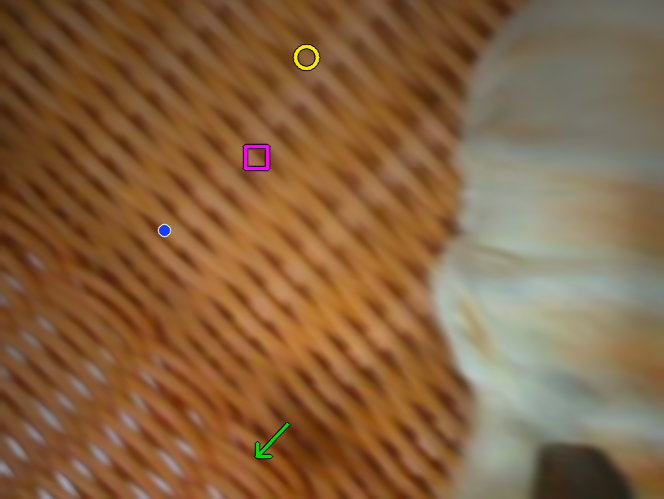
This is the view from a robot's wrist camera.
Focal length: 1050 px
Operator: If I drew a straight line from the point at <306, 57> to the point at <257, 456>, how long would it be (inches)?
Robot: ~3.4 inches
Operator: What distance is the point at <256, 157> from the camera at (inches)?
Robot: 8.6 inches or so.
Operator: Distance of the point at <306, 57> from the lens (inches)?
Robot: 8.5 inches from the camera.
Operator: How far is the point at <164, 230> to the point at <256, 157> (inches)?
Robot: Looks like 1.0 inches.
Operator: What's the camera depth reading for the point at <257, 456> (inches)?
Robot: Roughly 8.9 inches.
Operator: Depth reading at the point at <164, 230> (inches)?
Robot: Maybe 8.8 inches.
